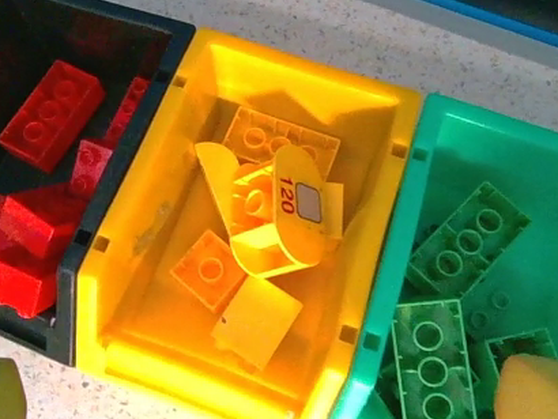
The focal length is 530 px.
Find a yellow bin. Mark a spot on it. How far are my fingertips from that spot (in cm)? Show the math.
Where the fingertips would meet: pixel (259, 385), depth ≈ 9.3 cm
Yellow bin: pixel (144, 332), depth ≈ 28.6 cm
Ahead = object depth − fingertip depth = 28.6 − 9.3 = 19.3 cm
Right of the fingertips ≈ -5.8 cm
Down from the fingertips ≈ 4.3 cm
Distance = √(ahead² + right² + down²) = √(19.3² + (-5.8)² + 4.3²) = 20.6 cm
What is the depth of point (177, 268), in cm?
29.0
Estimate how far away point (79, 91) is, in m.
0.330
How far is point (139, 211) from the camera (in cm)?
25.2
